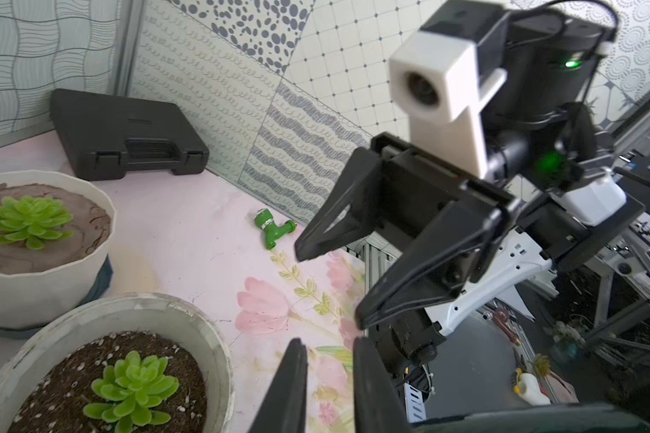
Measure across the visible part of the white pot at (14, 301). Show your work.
Real span ~ 16.0 cm
Edges: (14, 172), (29, 327)
Span in pixels = sqrt((29 - 14)**2 + (327 - 172)**2) = 156 px
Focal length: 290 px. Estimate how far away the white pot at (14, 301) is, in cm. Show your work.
Distance from the camera = focal length * real span / span in pixels = 290 * 16.0 / 156 = 29.7 cm
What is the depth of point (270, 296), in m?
0.532
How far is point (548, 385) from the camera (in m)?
0.774
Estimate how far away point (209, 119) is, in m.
0.724
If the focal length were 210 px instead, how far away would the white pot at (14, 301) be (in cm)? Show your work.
Distance from the camera = focal length * real span / span in pixels = 210 * 16.0 / 156 = 21.5 cm
